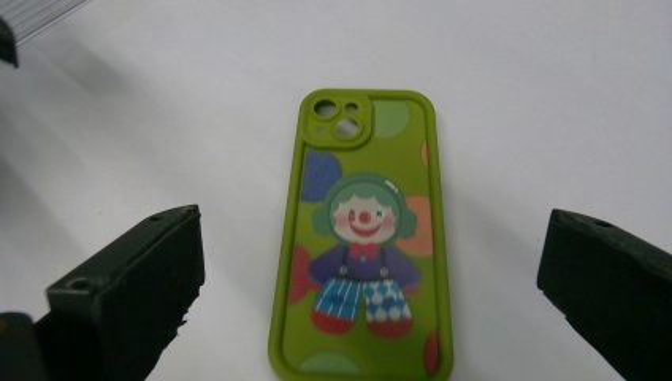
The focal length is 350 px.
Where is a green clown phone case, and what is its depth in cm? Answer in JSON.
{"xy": [360, 326], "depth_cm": 14.5}
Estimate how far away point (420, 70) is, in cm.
21.8
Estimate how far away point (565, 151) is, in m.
0.186
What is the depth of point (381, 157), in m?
0.180
